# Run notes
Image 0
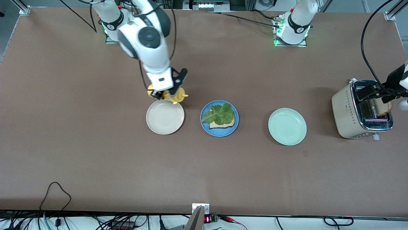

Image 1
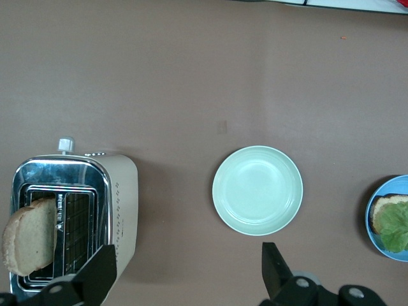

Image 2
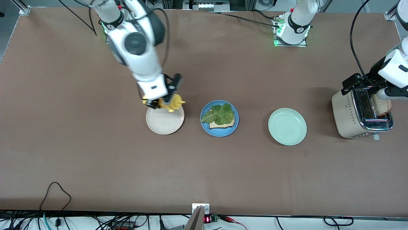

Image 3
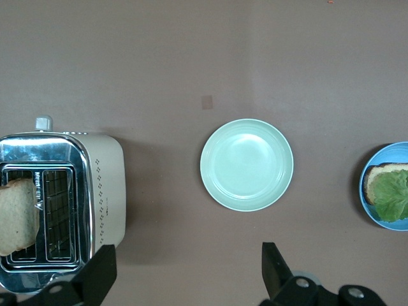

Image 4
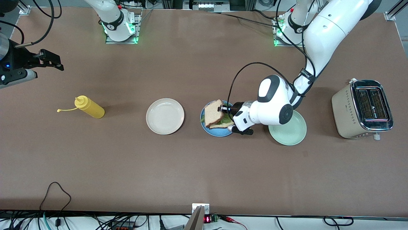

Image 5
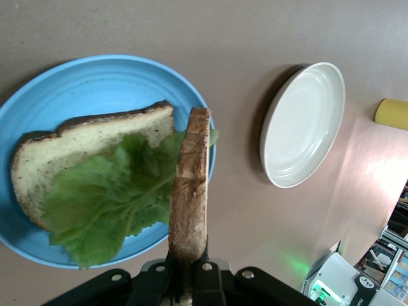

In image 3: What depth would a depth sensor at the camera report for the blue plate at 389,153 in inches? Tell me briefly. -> Roughly 21.4 inches from the viewpoint.
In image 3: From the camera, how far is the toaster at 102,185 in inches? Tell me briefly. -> 16.0 inches.
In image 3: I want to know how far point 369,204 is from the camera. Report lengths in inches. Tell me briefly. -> About 21.5 inches.
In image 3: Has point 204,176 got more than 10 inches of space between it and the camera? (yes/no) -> yes
